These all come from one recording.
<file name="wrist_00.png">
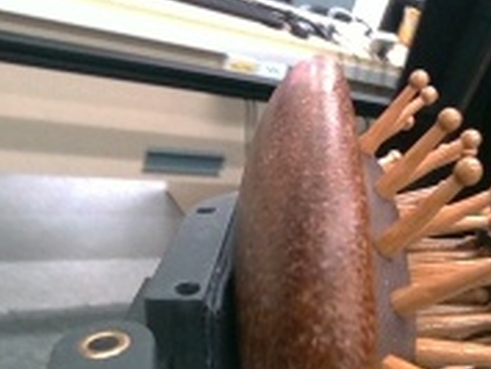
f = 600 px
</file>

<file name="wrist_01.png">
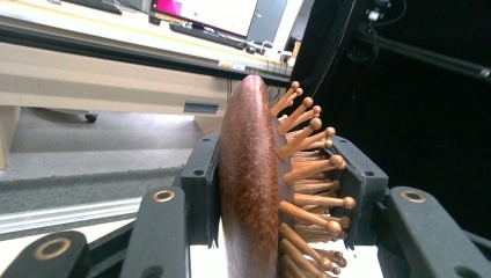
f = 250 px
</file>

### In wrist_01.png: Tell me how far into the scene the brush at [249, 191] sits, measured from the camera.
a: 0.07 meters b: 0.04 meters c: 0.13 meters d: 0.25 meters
a

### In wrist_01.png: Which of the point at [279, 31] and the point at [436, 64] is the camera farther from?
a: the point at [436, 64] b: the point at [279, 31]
b

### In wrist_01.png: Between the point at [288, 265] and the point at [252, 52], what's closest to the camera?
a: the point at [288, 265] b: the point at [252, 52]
a

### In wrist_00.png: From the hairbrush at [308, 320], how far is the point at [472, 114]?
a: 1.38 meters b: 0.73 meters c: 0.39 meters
a

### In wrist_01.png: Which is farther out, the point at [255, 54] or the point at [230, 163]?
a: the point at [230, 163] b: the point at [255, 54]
b

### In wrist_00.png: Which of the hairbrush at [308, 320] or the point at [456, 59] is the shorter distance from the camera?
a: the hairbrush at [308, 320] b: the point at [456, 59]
a

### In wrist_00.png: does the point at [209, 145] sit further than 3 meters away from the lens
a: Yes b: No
b

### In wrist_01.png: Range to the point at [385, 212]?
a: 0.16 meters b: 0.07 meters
b

